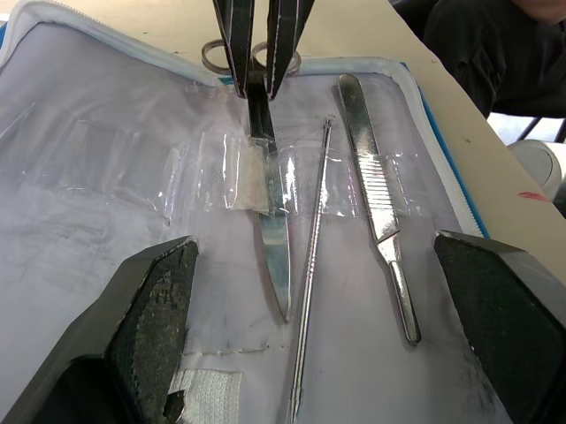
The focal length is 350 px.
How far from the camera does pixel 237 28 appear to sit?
0.401ft

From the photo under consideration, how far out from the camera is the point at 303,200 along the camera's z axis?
11.5 cm

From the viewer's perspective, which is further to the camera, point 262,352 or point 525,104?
point 525,104

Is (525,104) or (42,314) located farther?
(525,104)

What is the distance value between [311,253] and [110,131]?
8.9cm

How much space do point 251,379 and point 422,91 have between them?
15.4 centimetres

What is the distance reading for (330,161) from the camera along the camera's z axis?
0.421 feet

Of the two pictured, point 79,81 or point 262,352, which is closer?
point 262,352

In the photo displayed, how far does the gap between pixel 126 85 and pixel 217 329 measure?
12.0cm

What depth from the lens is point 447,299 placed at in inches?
3.66

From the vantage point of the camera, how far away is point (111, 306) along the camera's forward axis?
6.0 cm

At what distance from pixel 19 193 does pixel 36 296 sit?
3.6 centimetres

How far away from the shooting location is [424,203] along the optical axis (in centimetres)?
11.6

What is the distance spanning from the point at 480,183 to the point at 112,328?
0.13 meters

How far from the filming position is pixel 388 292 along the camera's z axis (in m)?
0.09

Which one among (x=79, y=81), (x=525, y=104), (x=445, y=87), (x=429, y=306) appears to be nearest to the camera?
(x=429, y=306)

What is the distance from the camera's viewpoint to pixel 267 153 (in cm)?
12.9

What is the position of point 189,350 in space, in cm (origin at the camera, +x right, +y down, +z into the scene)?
(-2.2, 3.3, 8.2)

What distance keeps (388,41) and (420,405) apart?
0.675 feet

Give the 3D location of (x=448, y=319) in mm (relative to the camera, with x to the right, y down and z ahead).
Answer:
(42, 28, 89)

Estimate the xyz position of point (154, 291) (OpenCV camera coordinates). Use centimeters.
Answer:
(-2.5, 1.6, 6.8)

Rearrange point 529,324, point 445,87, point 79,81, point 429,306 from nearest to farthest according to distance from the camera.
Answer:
point 529,324, point 429,306, point 79,81, point 445,87

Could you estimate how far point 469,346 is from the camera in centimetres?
8.4
